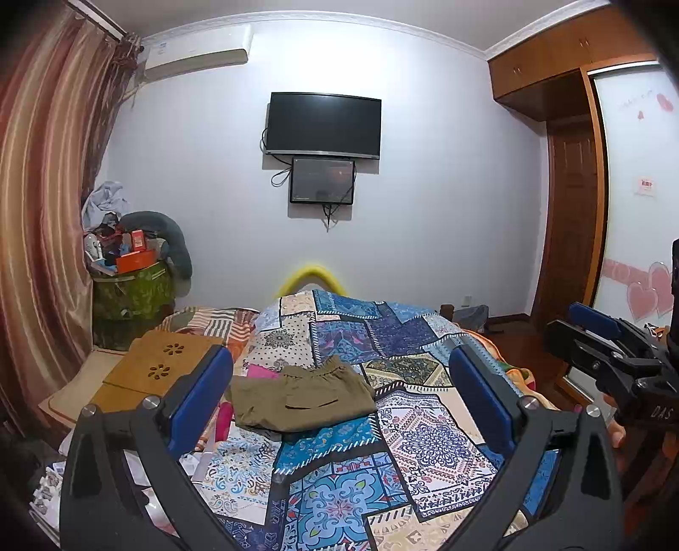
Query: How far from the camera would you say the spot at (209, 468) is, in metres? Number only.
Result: 0.31
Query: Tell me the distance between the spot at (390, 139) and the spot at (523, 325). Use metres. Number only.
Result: 2.07
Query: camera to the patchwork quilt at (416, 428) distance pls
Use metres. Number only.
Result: 0.42
